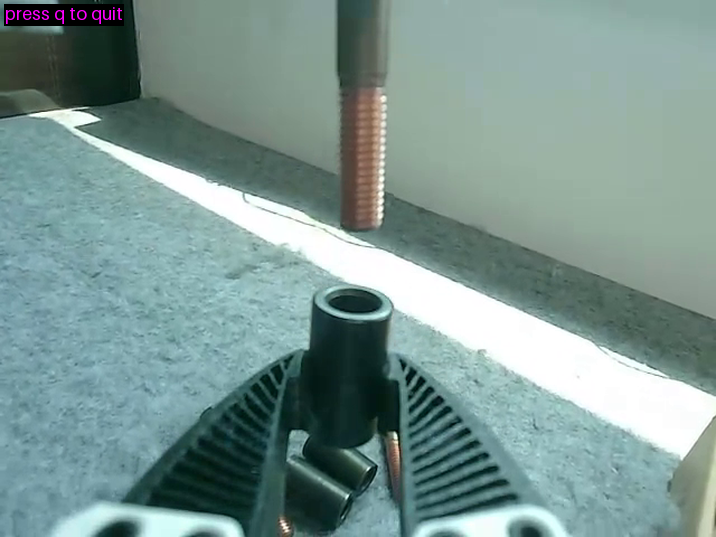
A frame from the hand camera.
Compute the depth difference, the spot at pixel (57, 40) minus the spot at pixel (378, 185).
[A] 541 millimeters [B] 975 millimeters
A
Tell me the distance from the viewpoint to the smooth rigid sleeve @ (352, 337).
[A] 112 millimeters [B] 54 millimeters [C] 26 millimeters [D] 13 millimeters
A
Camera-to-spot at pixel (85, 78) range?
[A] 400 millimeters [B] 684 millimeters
B
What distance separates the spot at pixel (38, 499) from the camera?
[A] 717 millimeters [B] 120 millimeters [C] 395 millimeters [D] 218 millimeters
D
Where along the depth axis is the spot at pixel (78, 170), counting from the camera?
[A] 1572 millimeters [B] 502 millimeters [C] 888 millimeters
B
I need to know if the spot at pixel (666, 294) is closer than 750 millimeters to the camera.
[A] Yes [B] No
A
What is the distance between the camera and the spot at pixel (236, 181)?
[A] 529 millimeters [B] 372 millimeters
A
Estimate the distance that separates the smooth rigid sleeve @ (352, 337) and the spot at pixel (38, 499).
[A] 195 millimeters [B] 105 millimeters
A
